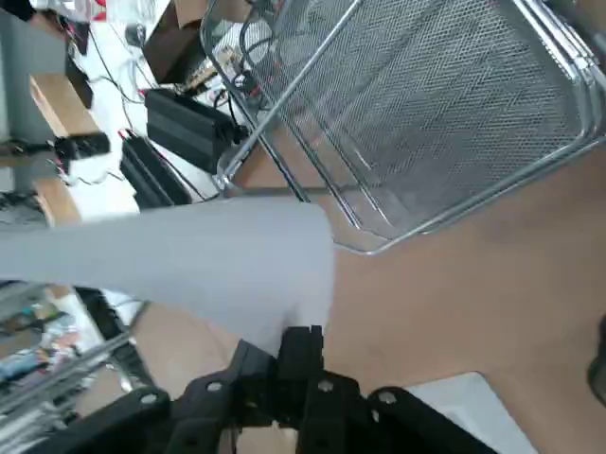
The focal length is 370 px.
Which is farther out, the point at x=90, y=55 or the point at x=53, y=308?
The point at x=53, y=308.

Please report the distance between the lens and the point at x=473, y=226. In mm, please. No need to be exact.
499mm.

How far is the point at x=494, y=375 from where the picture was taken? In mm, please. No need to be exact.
557mm.

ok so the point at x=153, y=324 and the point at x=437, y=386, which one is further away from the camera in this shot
The point at x=153, y=324.

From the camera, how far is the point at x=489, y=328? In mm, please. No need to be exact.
537mm.

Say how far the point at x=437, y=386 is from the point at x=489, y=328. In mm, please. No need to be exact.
145mm.

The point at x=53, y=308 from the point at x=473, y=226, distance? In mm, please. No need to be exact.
3034mm.

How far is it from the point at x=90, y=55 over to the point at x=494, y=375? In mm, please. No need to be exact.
1253mm.

